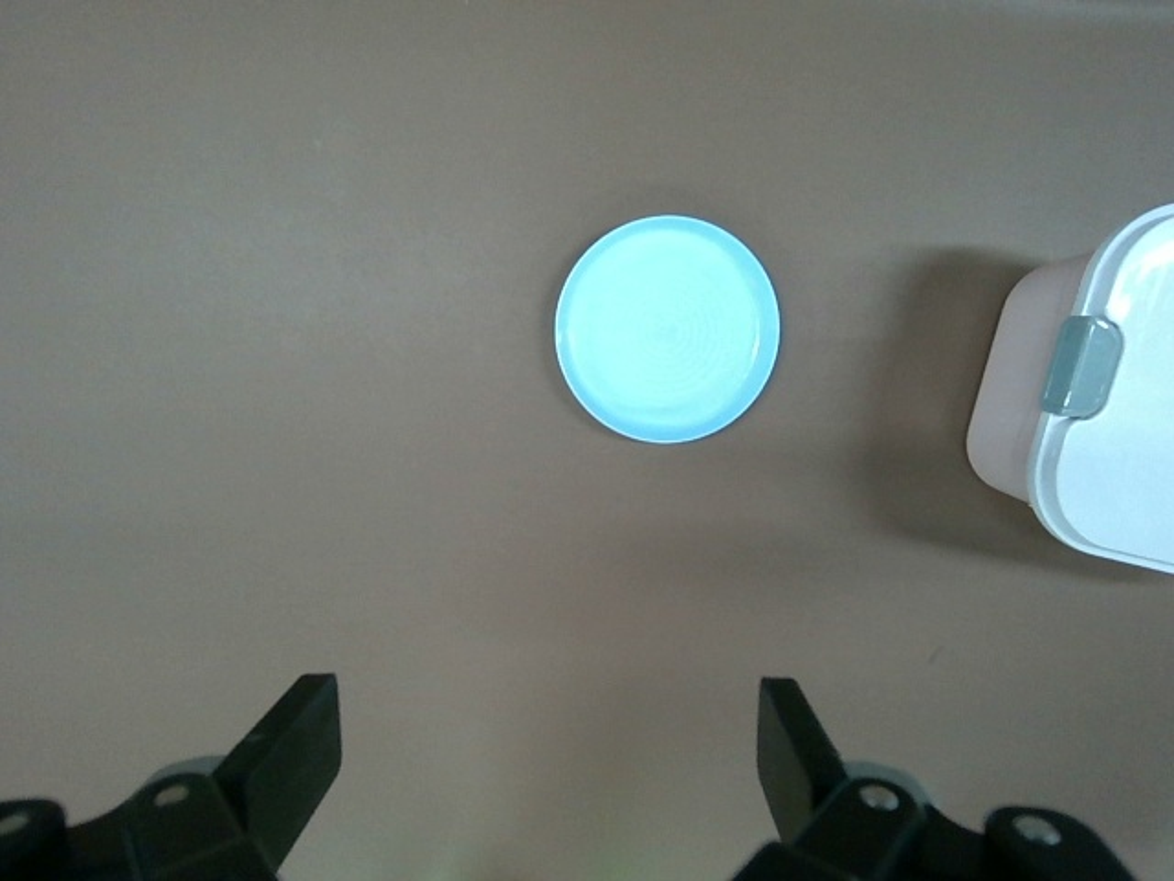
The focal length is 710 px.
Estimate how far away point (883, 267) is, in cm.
60.1
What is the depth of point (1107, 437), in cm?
46.8
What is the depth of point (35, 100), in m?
0.570
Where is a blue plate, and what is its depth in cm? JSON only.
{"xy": [666, 320], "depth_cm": 59.9}
